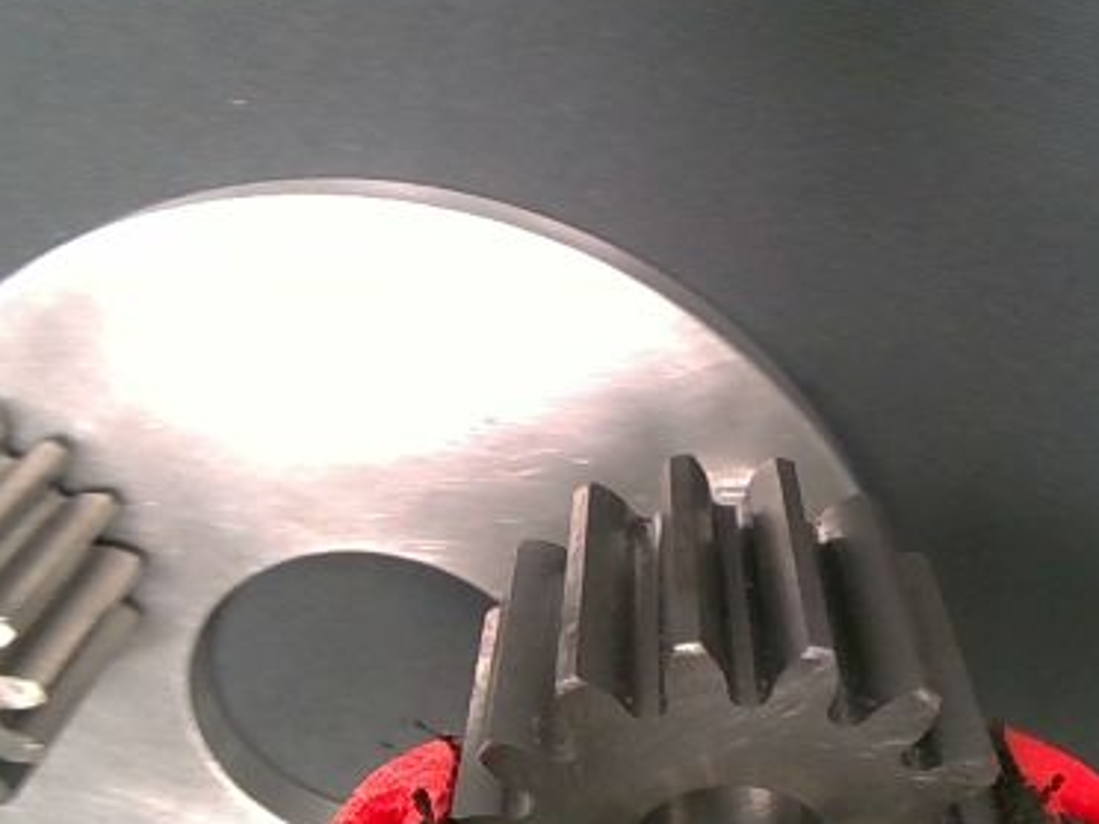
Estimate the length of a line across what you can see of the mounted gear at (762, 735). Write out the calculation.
True size ≈ 3.8 cm
Endpoints: (471, 735), (991, 735)
Size in the image = 991 − 471 = 520 px
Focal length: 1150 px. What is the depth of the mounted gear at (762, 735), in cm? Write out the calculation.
Depth = focal length × true size / size in the image = 1150 × 3.8 / 520 = 8.4 cm
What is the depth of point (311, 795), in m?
0.169
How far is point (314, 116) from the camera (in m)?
0.122
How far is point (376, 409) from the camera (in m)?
0.130
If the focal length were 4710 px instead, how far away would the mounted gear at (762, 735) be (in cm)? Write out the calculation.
Depth = focal length × true size / size in the image = 4710 × 3.8 / 520 = 34.4 cm
